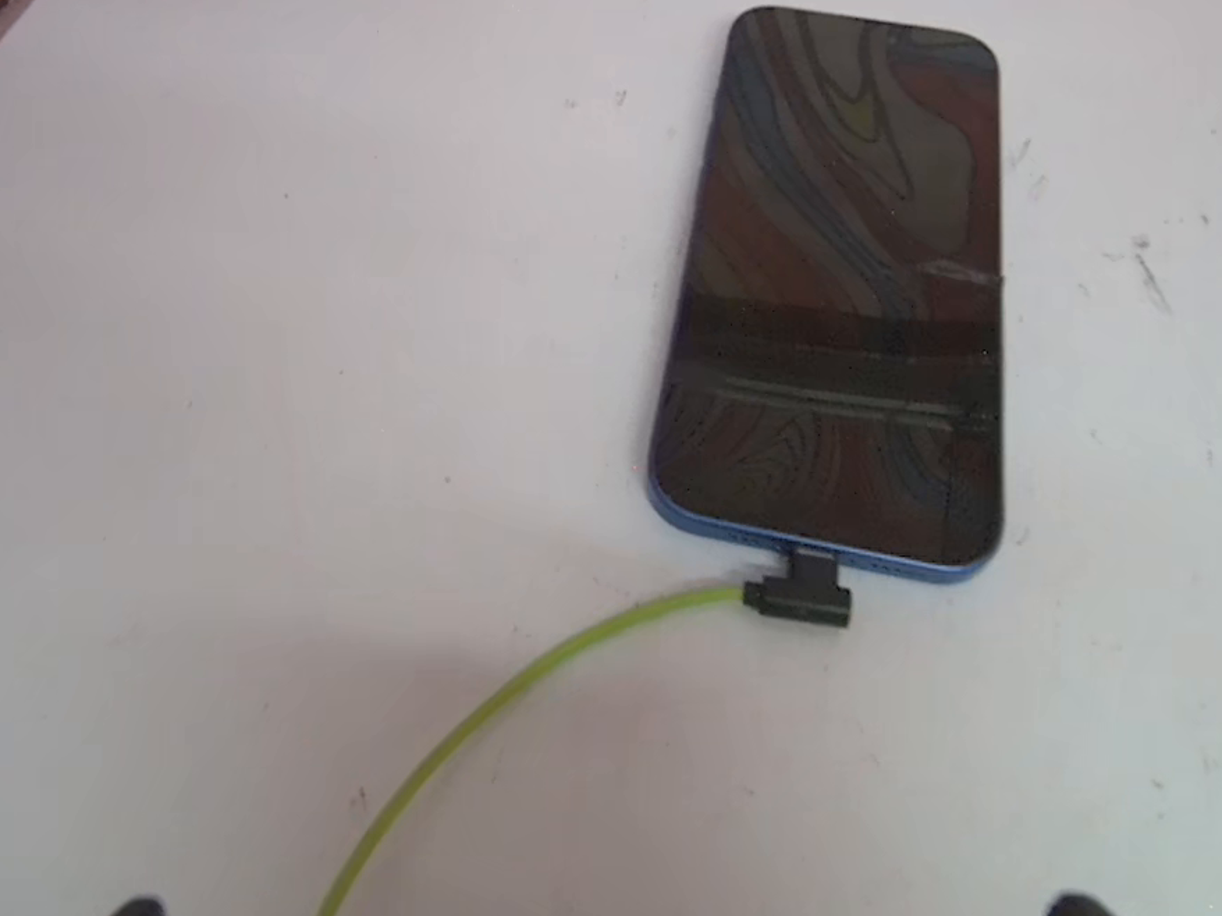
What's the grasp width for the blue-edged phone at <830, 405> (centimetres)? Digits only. 7.0
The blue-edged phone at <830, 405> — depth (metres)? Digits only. 0.195
